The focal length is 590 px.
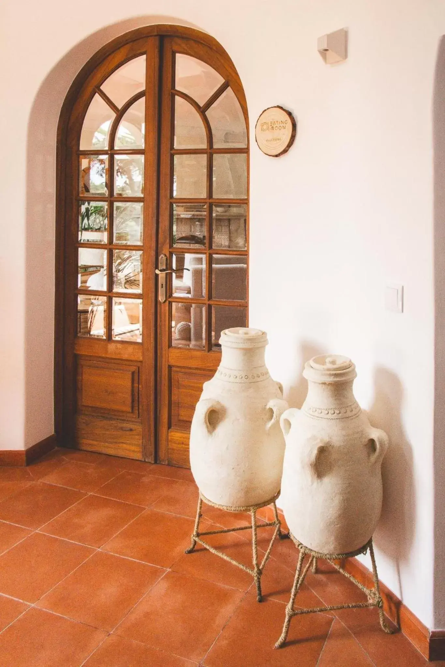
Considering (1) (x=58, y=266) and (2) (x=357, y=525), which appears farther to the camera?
(1) (x=58, y=266)

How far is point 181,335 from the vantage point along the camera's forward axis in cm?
342

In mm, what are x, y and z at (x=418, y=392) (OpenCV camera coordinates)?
(664, 199, 1992)

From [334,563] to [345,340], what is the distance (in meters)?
0.93

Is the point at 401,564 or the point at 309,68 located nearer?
the point at 401,564

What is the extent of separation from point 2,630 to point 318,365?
1.47 metres

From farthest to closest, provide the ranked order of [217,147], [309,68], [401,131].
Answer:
[217,147], [309,68], [401,131]

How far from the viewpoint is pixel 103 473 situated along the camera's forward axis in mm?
3410

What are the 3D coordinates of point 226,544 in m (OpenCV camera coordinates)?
(0.02, 0.97, 2.70)

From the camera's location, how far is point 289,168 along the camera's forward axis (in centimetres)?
266

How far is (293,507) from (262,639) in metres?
0.48

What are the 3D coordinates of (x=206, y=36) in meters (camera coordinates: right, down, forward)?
(-0.08, -1.56, 3.09)

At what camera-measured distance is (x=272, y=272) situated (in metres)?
2.78

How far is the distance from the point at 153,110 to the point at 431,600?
2.75 meters

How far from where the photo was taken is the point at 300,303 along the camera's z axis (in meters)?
2.66

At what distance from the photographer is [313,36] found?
2.51 metres

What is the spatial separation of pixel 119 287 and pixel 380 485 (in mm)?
2048

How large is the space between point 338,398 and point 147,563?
3.78 ft

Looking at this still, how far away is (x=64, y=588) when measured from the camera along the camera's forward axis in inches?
92.6

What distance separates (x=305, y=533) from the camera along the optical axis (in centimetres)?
208

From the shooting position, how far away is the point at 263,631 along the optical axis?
2.12 meters

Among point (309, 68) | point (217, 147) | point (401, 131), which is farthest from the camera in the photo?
point (217, 147)

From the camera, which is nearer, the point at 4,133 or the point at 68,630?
the point at 68,630
